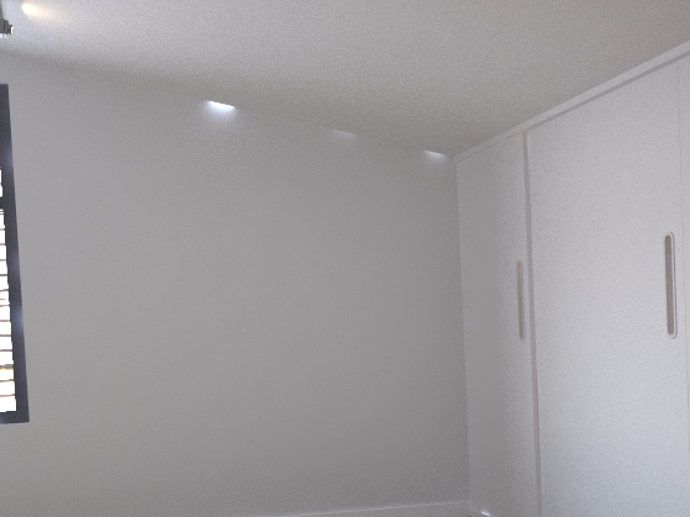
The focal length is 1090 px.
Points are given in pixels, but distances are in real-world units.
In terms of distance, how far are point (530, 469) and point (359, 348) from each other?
1046 millimetres

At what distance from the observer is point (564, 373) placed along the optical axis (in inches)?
173

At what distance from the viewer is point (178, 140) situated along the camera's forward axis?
5.11m

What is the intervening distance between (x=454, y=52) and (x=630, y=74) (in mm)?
595

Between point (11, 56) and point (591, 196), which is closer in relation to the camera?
point (591, 196)

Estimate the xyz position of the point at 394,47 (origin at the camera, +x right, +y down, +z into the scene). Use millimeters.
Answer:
(170, -737, 4007)

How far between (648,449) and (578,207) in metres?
0.99

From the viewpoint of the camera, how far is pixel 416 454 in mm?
5282

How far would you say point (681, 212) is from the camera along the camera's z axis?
3.59 m

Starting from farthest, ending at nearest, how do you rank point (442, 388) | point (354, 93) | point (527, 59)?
point (442, 388) → point (354, 93) → point (527, 59)

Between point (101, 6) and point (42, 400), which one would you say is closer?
point (101, 6)

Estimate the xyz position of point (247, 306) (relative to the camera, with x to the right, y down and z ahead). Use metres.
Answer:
(-0.46, 0.23, 5.13)

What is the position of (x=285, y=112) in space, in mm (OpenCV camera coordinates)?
(-276, -664, 5153)

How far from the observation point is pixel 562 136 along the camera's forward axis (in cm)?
440

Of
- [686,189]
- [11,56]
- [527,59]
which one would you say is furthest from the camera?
[11,56]

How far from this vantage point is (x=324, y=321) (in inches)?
206

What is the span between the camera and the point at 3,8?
429 centimetres

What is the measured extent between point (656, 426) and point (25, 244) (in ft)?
9.26

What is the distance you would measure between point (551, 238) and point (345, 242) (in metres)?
1.13

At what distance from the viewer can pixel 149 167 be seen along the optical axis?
507cm

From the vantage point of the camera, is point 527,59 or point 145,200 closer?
point 527,59

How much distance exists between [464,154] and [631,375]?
1740mm

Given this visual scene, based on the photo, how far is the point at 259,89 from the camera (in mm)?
4830
